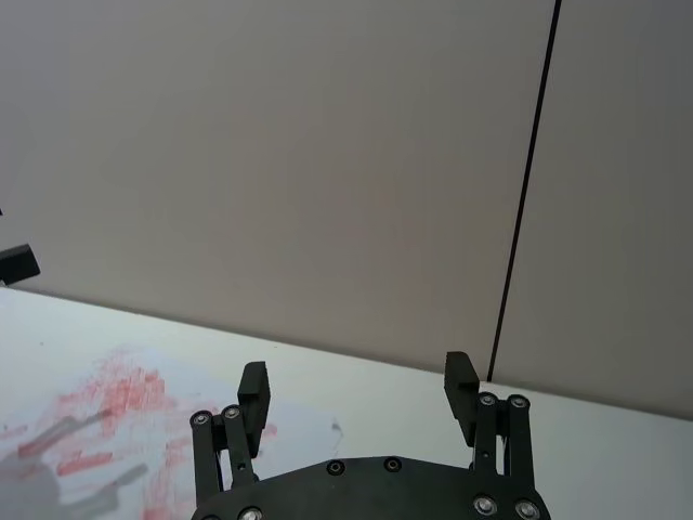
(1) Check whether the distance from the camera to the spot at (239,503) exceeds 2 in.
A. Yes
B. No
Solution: A
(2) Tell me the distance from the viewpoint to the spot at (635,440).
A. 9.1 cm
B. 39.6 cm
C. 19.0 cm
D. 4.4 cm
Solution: B
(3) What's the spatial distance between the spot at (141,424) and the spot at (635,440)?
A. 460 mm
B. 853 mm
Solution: A
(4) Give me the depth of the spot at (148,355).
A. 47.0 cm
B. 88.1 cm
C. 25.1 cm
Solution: A
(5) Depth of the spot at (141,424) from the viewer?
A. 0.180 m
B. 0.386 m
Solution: B
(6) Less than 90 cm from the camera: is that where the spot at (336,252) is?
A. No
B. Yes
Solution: B
